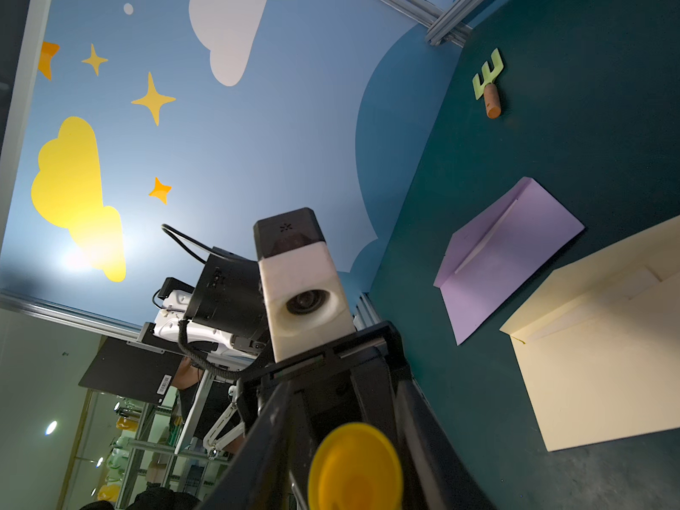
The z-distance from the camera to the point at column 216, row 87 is 65.8 centimeters.
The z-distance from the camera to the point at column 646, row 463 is 22.1 centimeters.
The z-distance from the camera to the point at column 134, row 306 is 75.3 centimeters.
